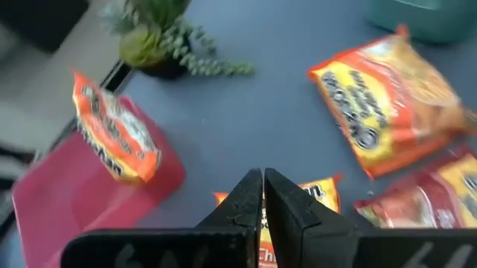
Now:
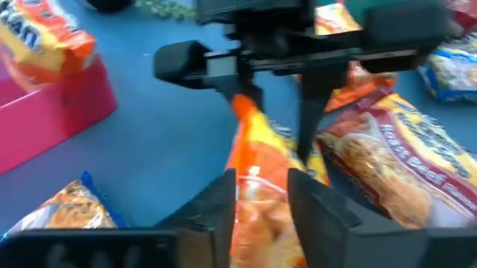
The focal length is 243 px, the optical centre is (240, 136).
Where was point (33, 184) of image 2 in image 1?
hidden
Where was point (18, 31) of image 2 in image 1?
[110, 165]
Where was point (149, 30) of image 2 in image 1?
[205, 93]
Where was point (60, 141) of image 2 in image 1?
[151, 208]
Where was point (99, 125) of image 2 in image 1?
[175, 193]
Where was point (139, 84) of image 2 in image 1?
[200, 152]
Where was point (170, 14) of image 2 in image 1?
[221, 73]
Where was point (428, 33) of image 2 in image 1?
moved
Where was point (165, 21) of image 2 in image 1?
[218, 81]
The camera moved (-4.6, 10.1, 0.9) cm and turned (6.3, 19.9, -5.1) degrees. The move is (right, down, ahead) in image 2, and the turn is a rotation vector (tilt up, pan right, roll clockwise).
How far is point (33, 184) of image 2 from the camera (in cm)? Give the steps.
Match in image 1: hidden, so can't triangulate
Depth: about 20.6 cm
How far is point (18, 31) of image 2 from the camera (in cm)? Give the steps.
Match in image 1: (110, 165)
Lens distortion: small
Corrected for the turn = (110, 165) rotated by (-6.3, -19.9, 5.1) degrees = (-40, 186)
Shift in y = 186 - 31 = 155 px
Pixels from centre = 186 - 136 = 50 px
Depth = (focal length * move down - pixels from centre * move ahead) / shift = (243 * 10.1 - 50 * 0.9) / 155 = (2454.3 - 45) / 155 = 2409.3 / 155 = 15.5 cm
